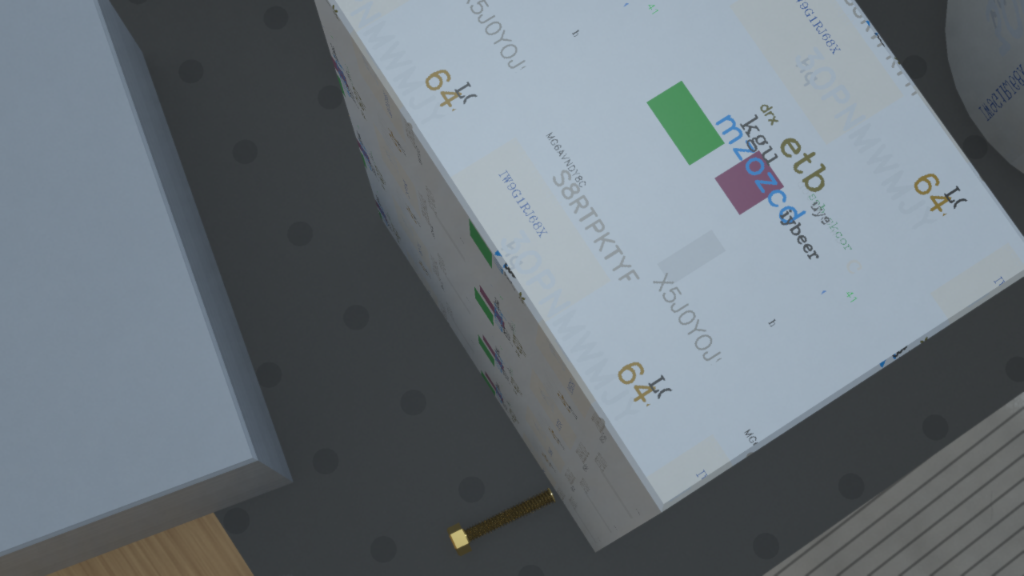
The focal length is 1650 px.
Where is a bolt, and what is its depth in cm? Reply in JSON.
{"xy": [499, 520], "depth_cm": 38.6}
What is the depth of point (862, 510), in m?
1.053
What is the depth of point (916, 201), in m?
0.237
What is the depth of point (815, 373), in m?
0.232
